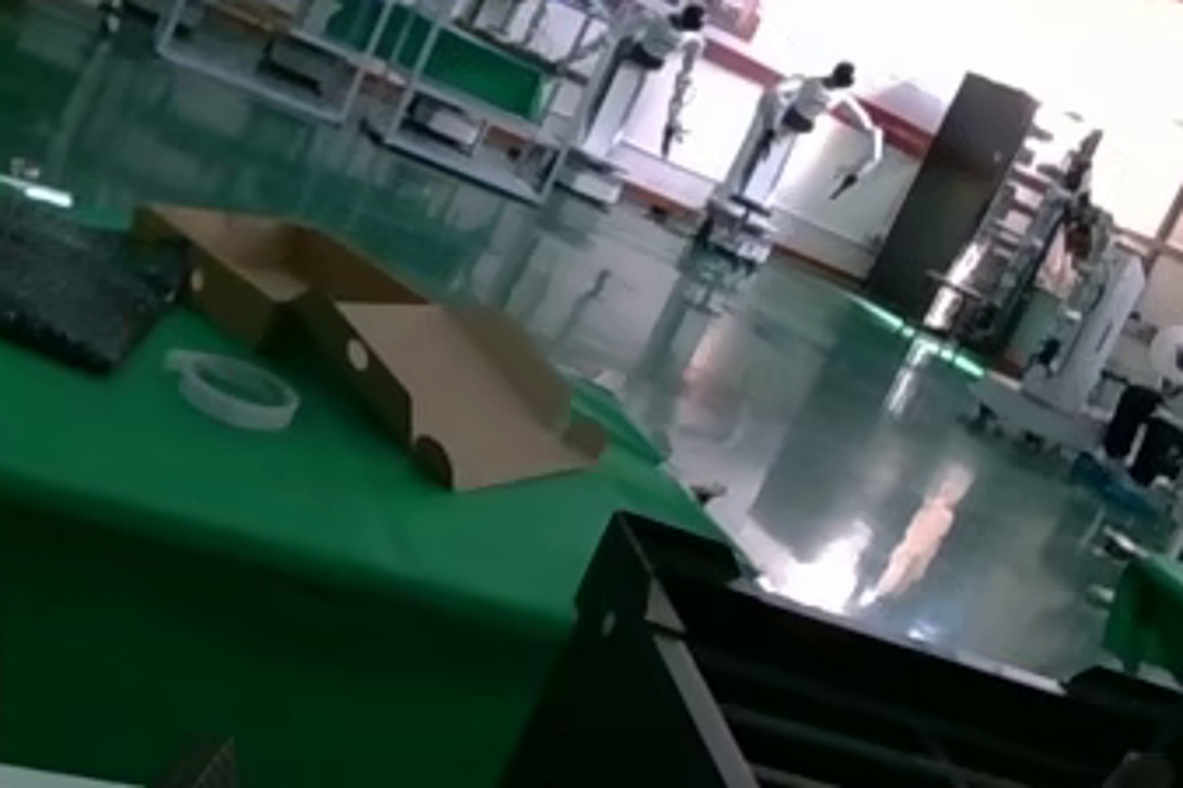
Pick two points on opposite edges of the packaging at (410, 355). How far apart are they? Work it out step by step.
Actual size ≈ 42.5 cm
Edges: (202, 210), (575, 470)
Size in pixels = √((575 − 202)² + (470 − 210)²) = 455 px
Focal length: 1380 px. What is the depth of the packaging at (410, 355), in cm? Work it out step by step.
Distance from the camera = focal length × actual size ÷ size in pixels = 1380 × 42.5 ÷ 455 = 128.9 cm
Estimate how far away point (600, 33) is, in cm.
755.0
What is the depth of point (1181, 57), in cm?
874.2
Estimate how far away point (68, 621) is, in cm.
79.5
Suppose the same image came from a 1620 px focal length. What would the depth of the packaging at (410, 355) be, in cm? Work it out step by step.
Distance from the camera = focal length × actual size ÷ size in pixels = 1620 × 42.5 ÷ 455 = 151.3 cm
